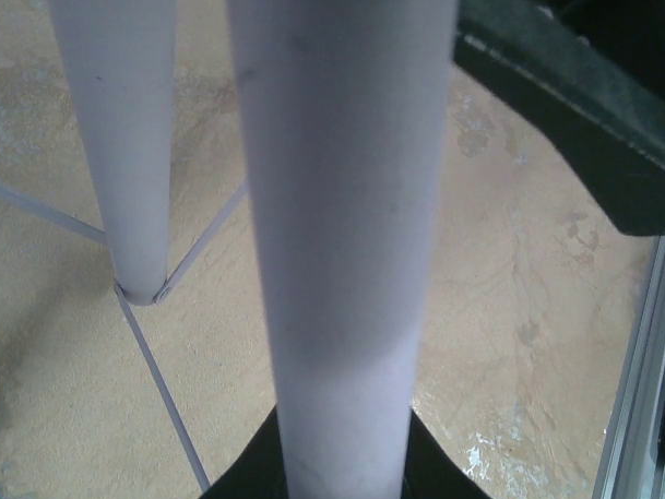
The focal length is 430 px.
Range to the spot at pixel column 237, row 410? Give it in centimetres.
21.9 centimetres
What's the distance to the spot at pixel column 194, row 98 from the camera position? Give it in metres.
0.278 metres
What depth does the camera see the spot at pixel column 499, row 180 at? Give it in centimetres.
35.8 centimetres
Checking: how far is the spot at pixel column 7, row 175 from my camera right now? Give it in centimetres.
22.0 centimetres
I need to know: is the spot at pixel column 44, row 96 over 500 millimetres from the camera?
no
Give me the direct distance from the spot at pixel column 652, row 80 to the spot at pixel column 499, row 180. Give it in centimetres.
29.1 centimetres
